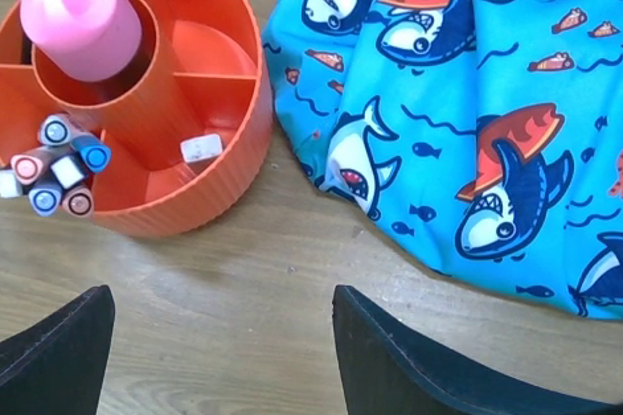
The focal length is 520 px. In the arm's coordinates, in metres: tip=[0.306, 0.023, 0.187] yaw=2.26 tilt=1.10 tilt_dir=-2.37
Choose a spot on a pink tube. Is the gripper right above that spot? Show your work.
Pink tube: pixel (77, 16)
Going straight down, the gripper lands at: (279, 324)
Offset right in the picture ~ -0.058 m
Offset up in the picture ~ 0.110 m
Picture right, in the arm's axes = (cos(yaw), sin(yaw)) = (cos(2.26), sin(2.26)) = (-0.636, 0.772)
Picture up, in the arm's axes = (-sin(yaw), cos(yaw)) = (-0.772, -0.636)
Move = offset right * picture right + offset up * picture up = -0.058 * (-0.636, 0.772) + 0.110 * (-0.772, -0.636) = (-0.048, -0.115) m
Goal = tip + move = (0.306, 0.023) + (-0.048, -0.115) = (0.258, -0.092) m
Length of the move = sqrt((-0.048)**2 + (-0.115)**2) = 0.125 m
Lined up (within 0.02 m)? 0.125 >= 0.02, so no
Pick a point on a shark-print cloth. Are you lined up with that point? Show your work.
Shark-print cloth: pixel (463, 56)
Going straight down, the gripper lands at: (279, 324)
Offset right in the picture ~ 0.115 m
Offset up in the picture ~ 0.149 m
Picture right, in the arm's axes = (cos(yaw), sin(yaw)) = (cos(2.26), sin(2.26)) = (-0.636, 0.772)
Picture up, in the arm's axes = (-sin(yaw), cos(yaw)) = (-0.772, -0.636)
Move = offset right * picture right + offset up * picture up = 0.115 * (-0.636, 0.772) + 0.149 * (-0.772, -0.636) = (-0.188, -0.006) m
Goal = tip + move = (0.306, 0.023) + (-0.188, -0.006) = (0.118, 0.017) m
Length of the move = sqrt((-0.188)**2 + (-0.006)**2) = 0.188 m
Lined up (within 0.02 m)? 0.188 >= 0.02, so no
